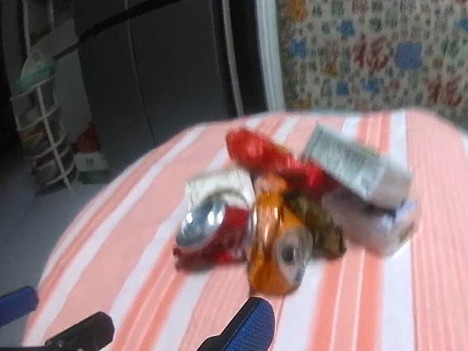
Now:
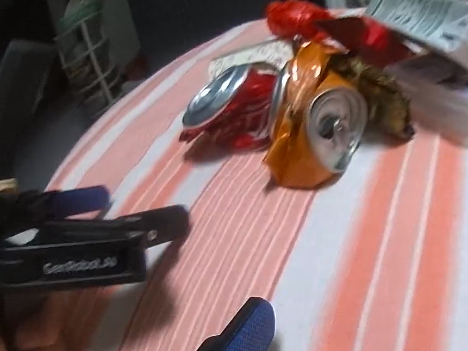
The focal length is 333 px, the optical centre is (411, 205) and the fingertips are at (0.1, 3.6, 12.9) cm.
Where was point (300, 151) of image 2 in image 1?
[272, 272]
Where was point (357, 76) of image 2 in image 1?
[304, 212]
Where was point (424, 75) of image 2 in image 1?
[350, 204]
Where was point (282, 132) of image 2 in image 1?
[258, 259]
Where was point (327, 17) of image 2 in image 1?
[275, 152]
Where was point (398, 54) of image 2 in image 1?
[331, 186]
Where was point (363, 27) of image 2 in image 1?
[305, 174]
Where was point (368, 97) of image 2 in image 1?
[313, 229]
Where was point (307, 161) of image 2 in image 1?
[276, 278]
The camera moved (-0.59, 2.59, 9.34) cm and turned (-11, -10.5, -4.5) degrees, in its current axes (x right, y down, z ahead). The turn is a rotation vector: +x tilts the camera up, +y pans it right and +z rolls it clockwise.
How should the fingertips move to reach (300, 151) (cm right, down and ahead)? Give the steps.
Same point in image 1: (272, 272)
Lens distortion: too large to triangulate
Depth: about 16.3 cm
Right of the camera: about -5.7 cm
Down from the camera: about -2.8 cm
From the fingertips = (right, down, depth) - fingertips = (-5.7, -2.8, 16.3) - (0.1, 3.6, 12.9) = (-5.8, -6.4, 3.4) cm
Between the fingers? no
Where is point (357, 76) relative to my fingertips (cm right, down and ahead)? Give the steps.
Same point in image 1: (304, 212)
Lens distortion: too large to triangulate
Depth: about 18.1 cm
Right of the camera: about -3.1 cm
Down from the camera: about -7.5 cm
From the fingertips = (right, down, depth) - fingertips = (-3.1, -7.5, 18.1) - (0.1, 3.6, 12.9) = (-3.2, -11.1, 5.2) cm
Between the fingers? no
